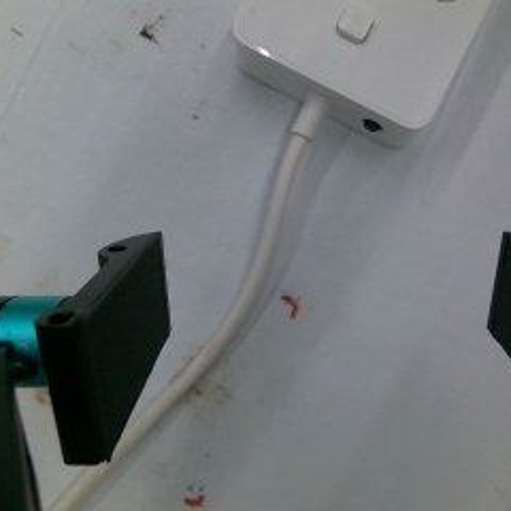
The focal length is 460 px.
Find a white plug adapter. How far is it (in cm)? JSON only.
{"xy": [367, 52], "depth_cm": 17.7}
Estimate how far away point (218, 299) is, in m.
0.205
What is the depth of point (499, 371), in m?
0.207
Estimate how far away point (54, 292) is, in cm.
20.3
